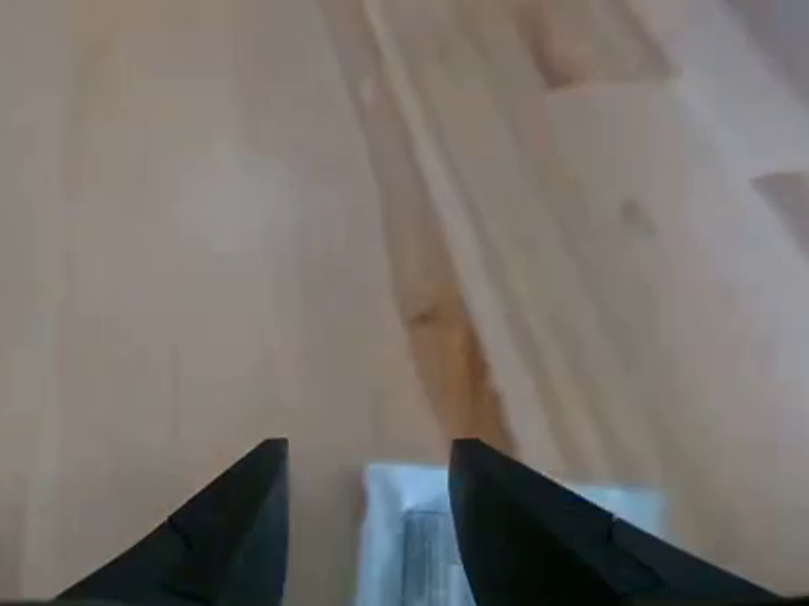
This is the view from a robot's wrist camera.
Operator: What's the vertical misalignment between the gripper heading and the packet seen at 409,569, seen in the wrist cam?
Robot: You need 1.9 centimeters down.
Operator: I need to line up with the packet seen at 409,569. How far sideways?
Robot: It comes to 0.5 centimeters to the right.
Operator: How far does the packet seen at 409,569 lie from the point of view of this shot?
Robot: 11.1 centimeters.
